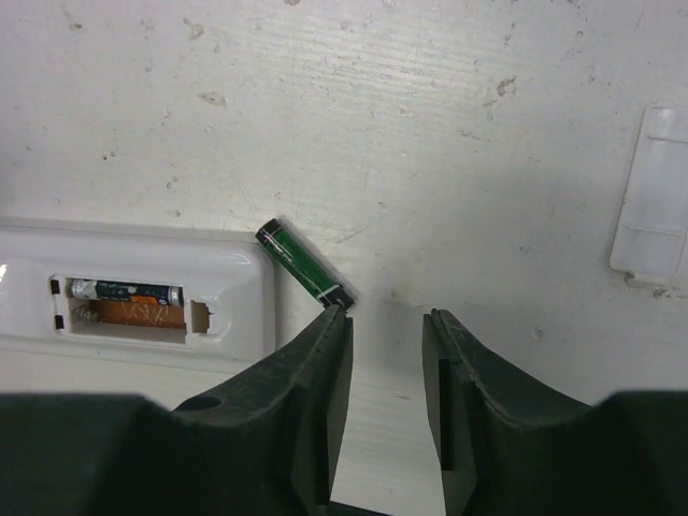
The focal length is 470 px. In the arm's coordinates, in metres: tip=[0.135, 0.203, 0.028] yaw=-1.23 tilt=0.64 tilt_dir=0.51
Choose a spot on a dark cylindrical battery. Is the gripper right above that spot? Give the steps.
Dark cylindrical battery: at (86, 289)
Where the gripper would land: (396, 289)
Gap right in the picture ≈ -0.111 m
Gap up in the picture ≈ 0.001 m
Picture right, in the arm's axes = (cos(yaw), sin(yaw)) = (cos(-1.23), sin(-1.23)) = (0.334, -0.942)
Picture up, in the arm's axes = (-sin(yaw), cos(yaw)) = (0.942, 0.334)
Move = gap right × picture right + gap up × picture up = -0.111 × (0.334, -0.942) + 0.001 × (0.942, 0.334) = (-0.036, 0.105) m
Goal = tip + move = (0.135, 0.203) + (-0.036, 0.105) = (0.099, 0.308) m
Distance to move = √((-0.036)² + 0.105²) = 0.111 m
Lined up (within 0.02 m)? 0.111 ≥ 0.02, so no
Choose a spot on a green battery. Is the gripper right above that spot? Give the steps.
Green battery: at (280, 242)
Where the gripper would land: (396, 289)
Gap right in the picture ≈ -0.041 m
Gap up in the picture ≈ 0.018 m
Picture right, in the arm's axes = (cos(yaw), sin(yaw)) = (cos(-1.23), sin(-1.23)) = (0.334, -0.942)
Picture up, in the arm's axes = (-sin(yaw), cos(yaw)) = (0.942, 0.334)
Move = gap right × picture right + gap up × picture up = -0.041 × (0.334, -0.942) + 0.018 × (0.942, 0.334) = (0.003, 0.045) m
Goal = tip + move = (0.135, 0.203) + (0.003, 0.045) = (0.138, 0.248) m
Distance to move = √(0.003² + 0.045²) = 0.045 m
Lined up (within 0.02 m)? 0.045 ≥ 0.02, so no
